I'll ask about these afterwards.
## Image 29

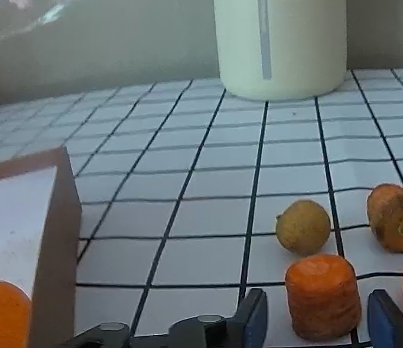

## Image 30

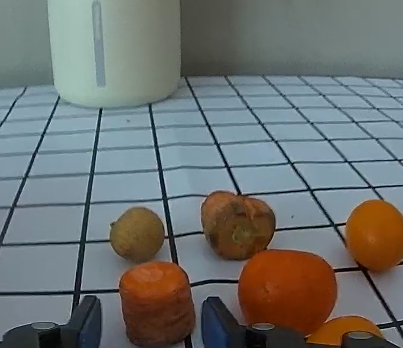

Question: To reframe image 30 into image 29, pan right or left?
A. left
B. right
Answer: A

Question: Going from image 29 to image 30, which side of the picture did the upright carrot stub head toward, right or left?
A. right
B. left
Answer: B

